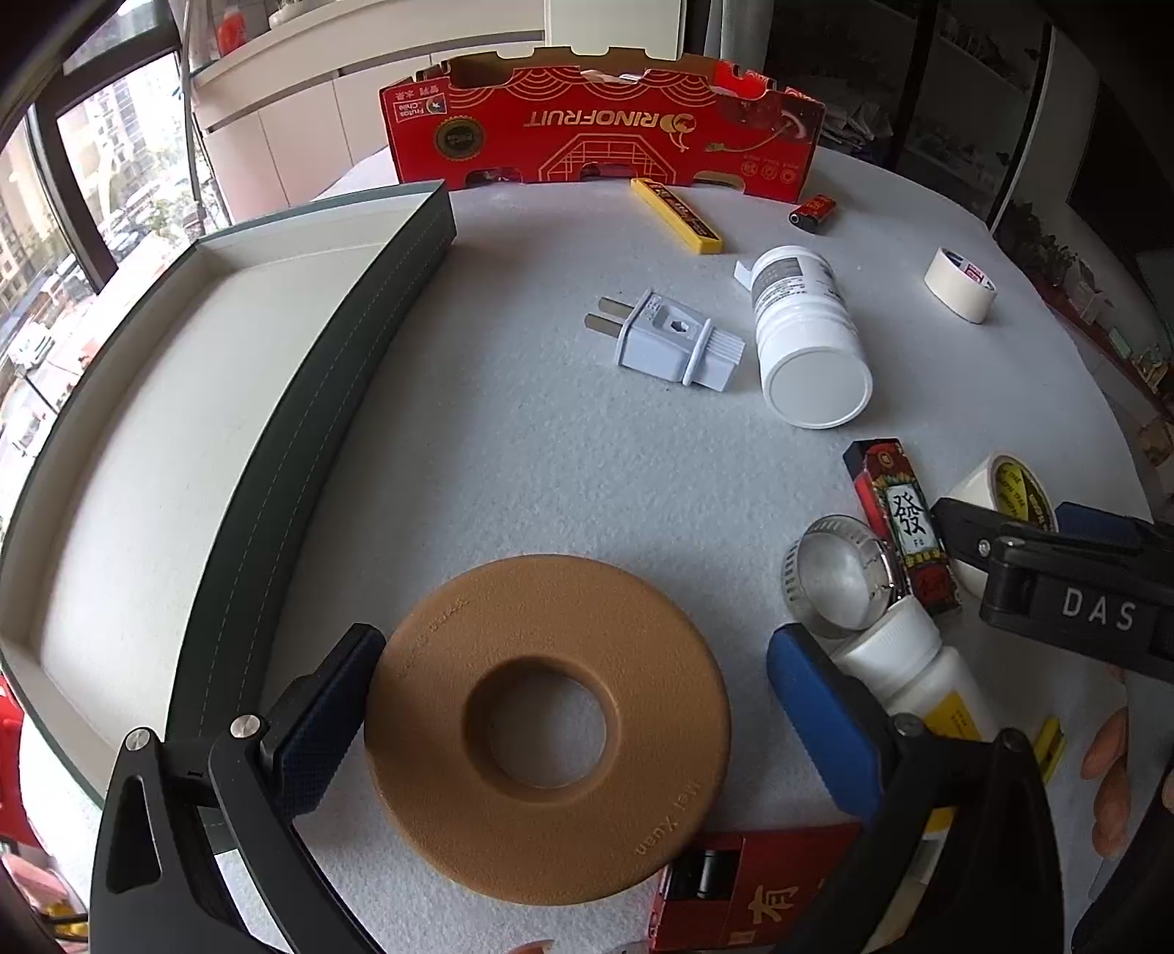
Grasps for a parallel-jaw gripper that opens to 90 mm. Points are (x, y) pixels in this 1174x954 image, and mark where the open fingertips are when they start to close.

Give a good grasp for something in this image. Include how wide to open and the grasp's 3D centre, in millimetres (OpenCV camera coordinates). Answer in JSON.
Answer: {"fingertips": [[700, 360], [889, 416]], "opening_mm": 78, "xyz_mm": [81, -40, 143]}

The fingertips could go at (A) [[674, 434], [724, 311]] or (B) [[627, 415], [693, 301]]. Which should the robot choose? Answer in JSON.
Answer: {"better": "B", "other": "blocked"}

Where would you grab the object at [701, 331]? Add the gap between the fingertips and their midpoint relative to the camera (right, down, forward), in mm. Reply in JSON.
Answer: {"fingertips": [[646, 418], [708, 307]], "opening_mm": 70, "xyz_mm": [39, -53, 155]}

